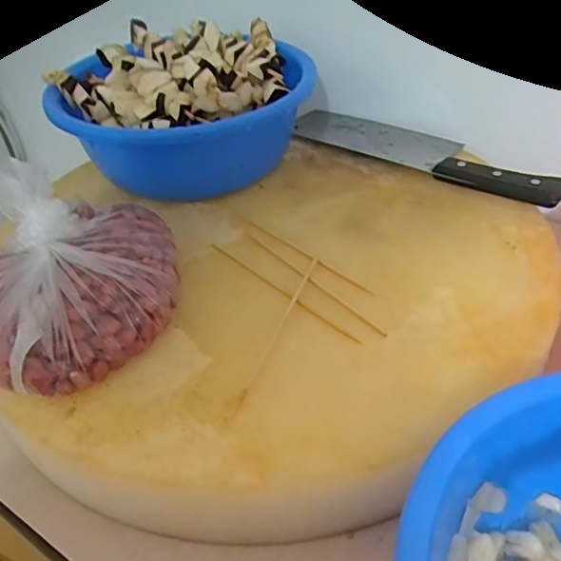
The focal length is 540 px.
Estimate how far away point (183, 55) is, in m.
0.419
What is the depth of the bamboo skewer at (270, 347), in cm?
32.2
